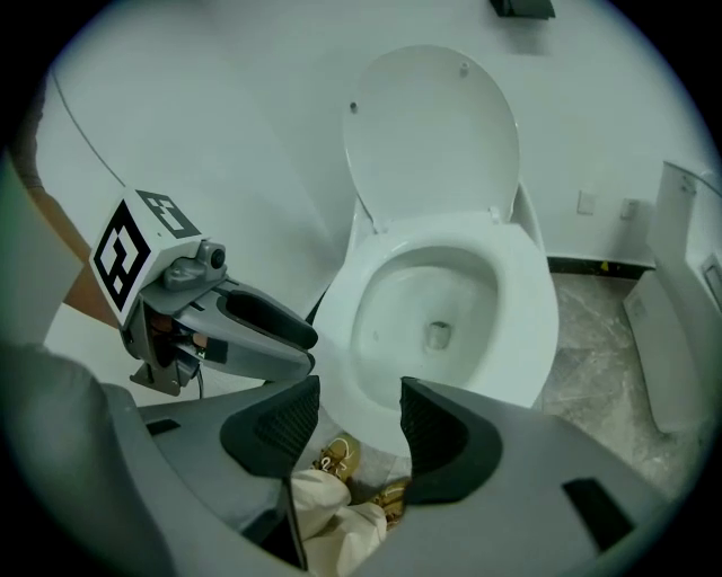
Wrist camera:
**Question:** Tell me the distance between the camera and the spot at pixel (472, 205).
(A) 1.33 metres
(B) 2.76 metres
(C) 0.64 metres
(D) 0.31 metres
**Answer:** D

**Question:** Does the spot at pixel (214, 287) lie beyond 0.063 metres of the camera?
(A) No
(B) Yes
**Answer:** B

**Question:** Any idea how far the spot at pixel (423, 138) is from the spot at pixel (436, 188)?
(A) 0.11 metres
(B) 0.24 metres
**Answer:** A

